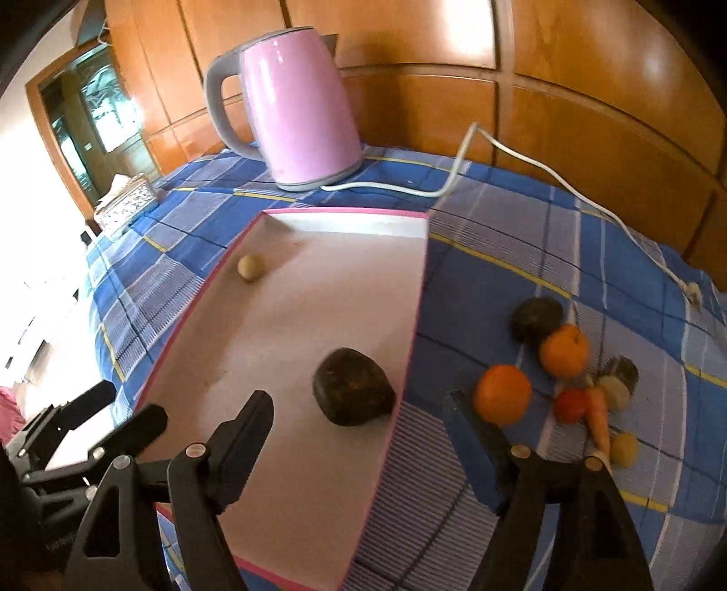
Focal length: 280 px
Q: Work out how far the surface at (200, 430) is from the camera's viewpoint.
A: 17.4 centimetres
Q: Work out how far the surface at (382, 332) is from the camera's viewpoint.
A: 20.3 centimetres
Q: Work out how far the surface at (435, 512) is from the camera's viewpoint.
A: 12.9 centimetres
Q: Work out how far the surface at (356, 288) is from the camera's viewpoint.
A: 23.3 centimetres
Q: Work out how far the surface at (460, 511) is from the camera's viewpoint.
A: 12.7 centimetres
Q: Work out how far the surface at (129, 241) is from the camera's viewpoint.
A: 44.5 centimetres
